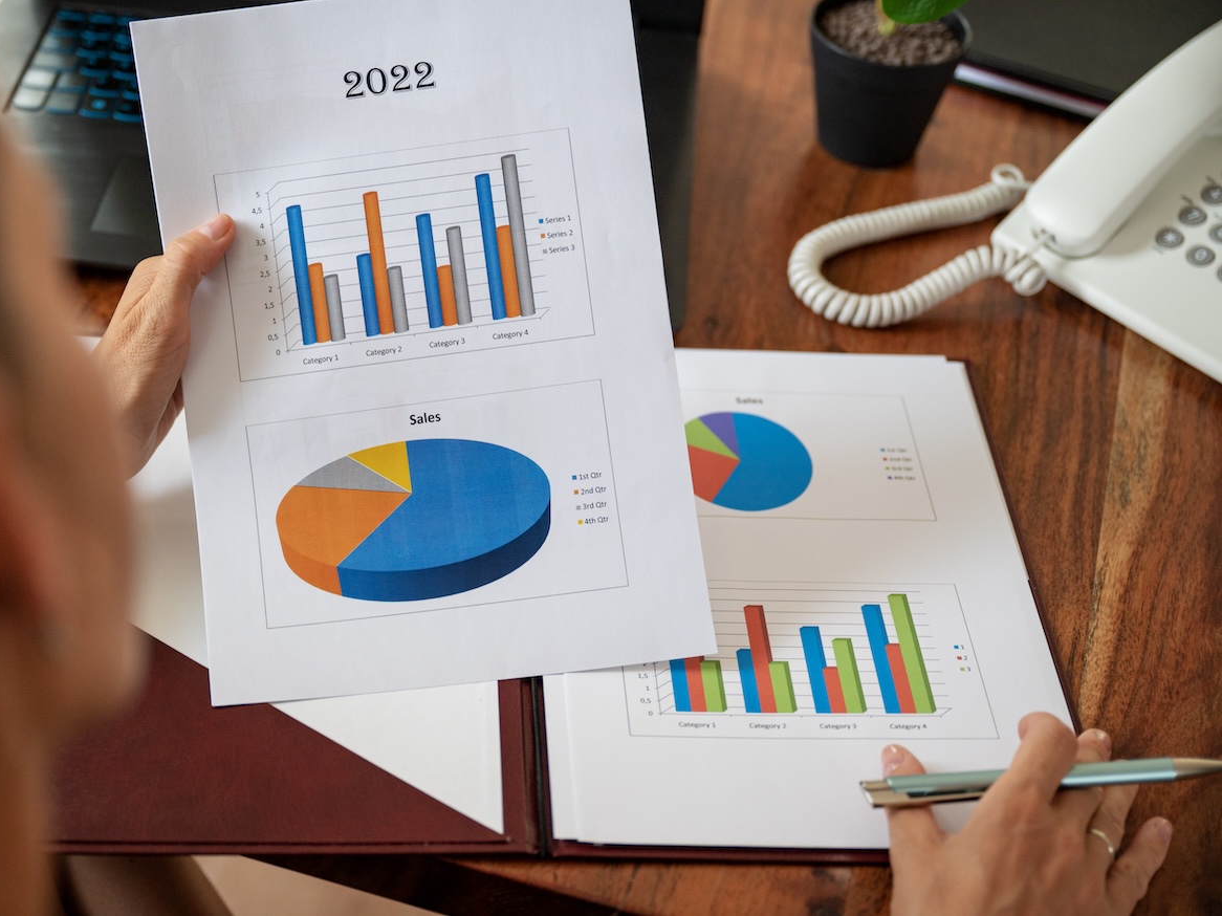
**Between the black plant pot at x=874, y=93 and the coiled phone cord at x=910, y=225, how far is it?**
Around 0.07 meters.

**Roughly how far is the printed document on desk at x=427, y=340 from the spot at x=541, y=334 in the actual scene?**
Around 0.05 meters.

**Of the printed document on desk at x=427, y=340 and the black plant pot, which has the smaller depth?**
The printed document on desk.

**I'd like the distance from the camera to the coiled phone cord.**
Around 0.80 meters.

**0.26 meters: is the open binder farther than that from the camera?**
Yes.

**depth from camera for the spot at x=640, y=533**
Around 0.63 meters.

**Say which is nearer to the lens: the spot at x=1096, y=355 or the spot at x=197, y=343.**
The spot at x=197, y=343.

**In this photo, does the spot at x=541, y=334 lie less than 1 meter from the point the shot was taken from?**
Yes.

